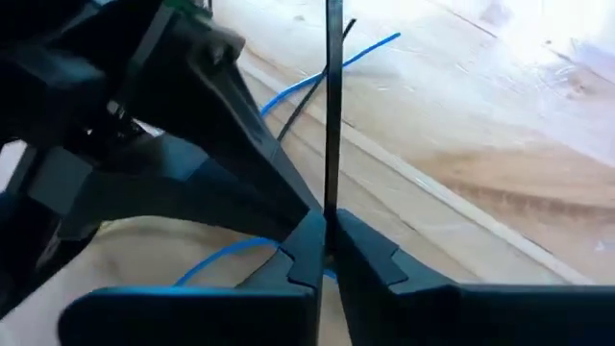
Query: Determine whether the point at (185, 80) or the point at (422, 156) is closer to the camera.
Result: point at (185, 80)
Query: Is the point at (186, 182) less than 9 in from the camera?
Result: Yes.
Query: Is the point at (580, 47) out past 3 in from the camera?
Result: Yes.
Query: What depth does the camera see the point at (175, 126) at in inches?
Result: 3.5
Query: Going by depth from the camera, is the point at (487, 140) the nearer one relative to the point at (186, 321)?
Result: No.
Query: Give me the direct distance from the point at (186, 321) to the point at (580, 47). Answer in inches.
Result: 7.7
